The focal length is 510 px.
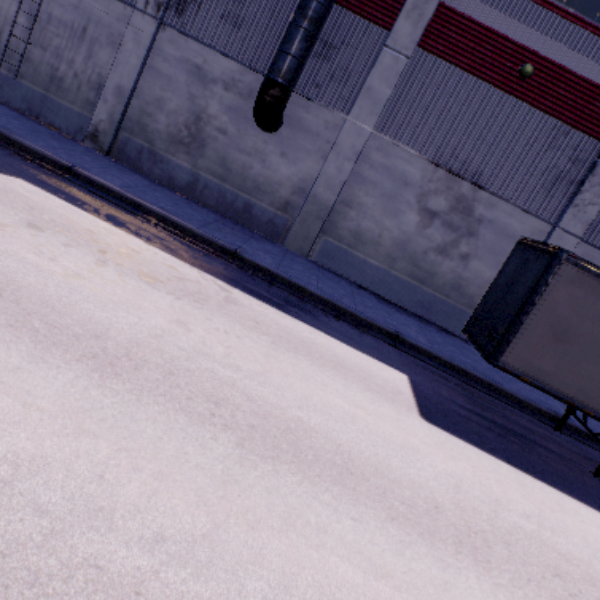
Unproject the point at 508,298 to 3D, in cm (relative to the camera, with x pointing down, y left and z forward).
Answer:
(-5, -480, 1196)

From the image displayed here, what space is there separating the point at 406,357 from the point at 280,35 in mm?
11358

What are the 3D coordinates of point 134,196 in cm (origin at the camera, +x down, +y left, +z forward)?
(-288, 461, 1389)

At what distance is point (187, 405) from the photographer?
20.3 feet

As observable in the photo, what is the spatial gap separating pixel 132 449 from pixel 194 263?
7345 millimetres

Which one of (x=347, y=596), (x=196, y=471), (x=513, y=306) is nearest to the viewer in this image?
(x=347, y=596)

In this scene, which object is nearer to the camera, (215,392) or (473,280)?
(215,392)

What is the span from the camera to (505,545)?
6.91 metres

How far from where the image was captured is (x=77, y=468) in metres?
4.39

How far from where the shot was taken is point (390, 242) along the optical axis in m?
18.2

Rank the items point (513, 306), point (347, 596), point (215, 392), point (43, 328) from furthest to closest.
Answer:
point (513, 306), point (215, 392), point (43, 328), point (347, 596)

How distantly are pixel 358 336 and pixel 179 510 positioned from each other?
8.89 meters

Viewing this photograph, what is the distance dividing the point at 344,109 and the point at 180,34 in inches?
240

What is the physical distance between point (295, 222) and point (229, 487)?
1364cm

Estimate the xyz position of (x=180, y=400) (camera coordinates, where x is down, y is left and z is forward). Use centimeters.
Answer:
(122, 147, 620)

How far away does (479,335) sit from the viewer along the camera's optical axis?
41.0 ft

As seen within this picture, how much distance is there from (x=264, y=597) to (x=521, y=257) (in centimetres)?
1057

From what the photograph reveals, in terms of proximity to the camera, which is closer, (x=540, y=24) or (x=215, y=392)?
(x=215, y=392)

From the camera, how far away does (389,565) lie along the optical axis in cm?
532

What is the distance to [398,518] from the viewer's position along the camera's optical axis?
20.4 ft

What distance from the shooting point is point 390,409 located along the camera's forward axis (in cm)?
939

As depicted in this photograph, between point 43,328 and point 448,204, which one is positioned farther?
point 448,204

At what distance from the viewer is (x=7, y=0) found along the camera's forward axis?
1691 centimetres
